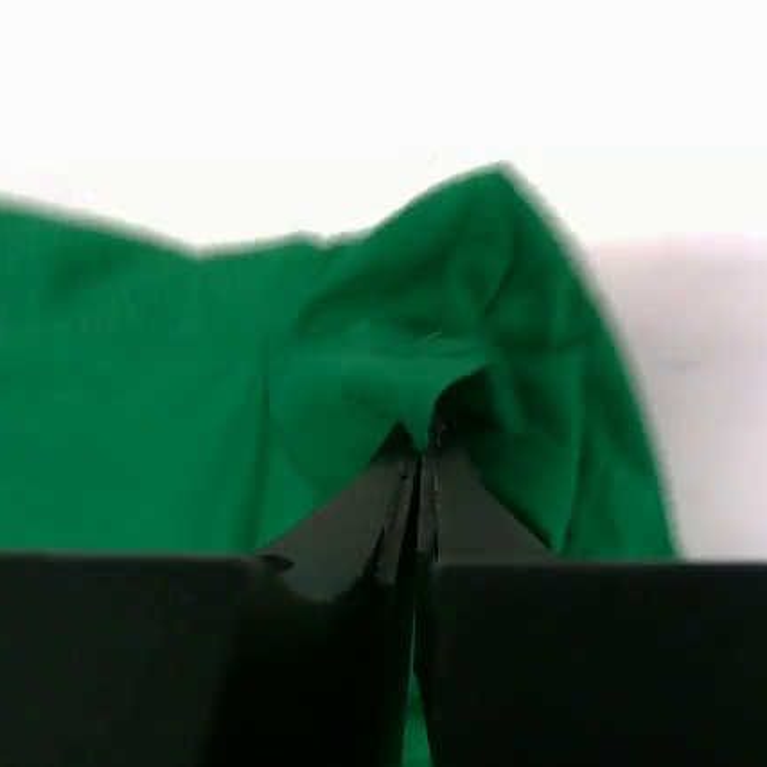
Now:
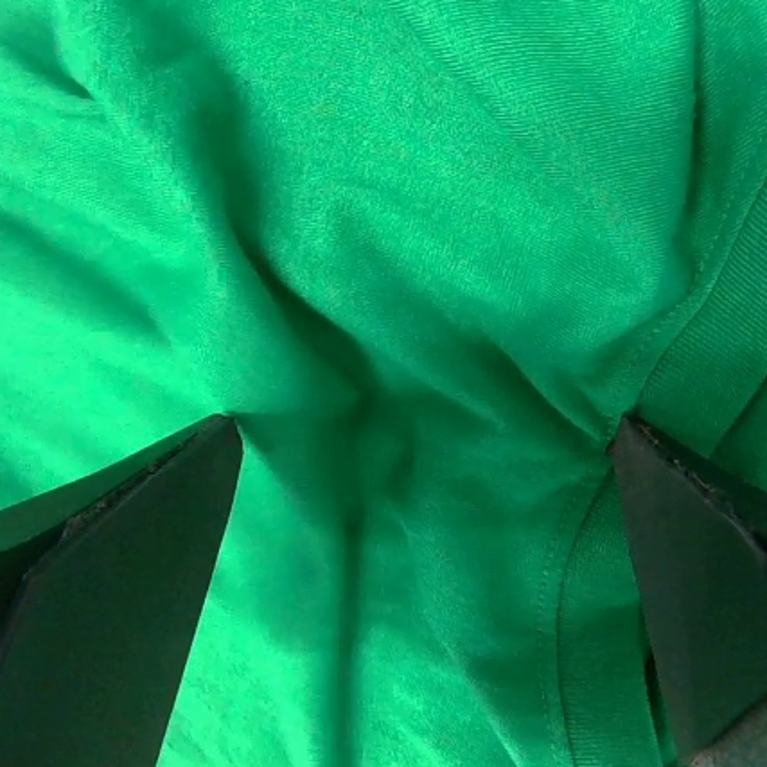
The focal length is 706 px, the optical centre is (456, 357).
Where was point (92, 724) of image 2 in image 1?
on the gripper
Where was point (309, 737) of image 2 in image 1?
out of view
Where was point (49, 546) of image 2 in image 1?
on the gripper
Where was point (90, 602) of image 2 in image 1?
on the gripper
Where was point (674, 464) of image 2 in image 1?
on the gripper
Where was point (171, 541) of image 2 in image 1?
on the gripper
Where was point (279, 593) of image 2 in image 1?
out of view
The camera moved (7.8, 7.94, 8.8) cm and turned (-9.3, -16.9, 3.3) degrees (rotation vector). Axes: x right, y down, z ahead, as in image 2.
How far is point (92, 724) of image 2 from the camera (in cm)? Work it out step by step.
Match in image 1: it moves with the camera, so can't triangulate
Estimated depth ≈ 9.1 cm
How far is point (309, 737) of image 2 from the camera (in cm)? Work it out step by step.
Match in image 1: out of view, so can't triangulate
Estimated depth ≈ 18.4 cm
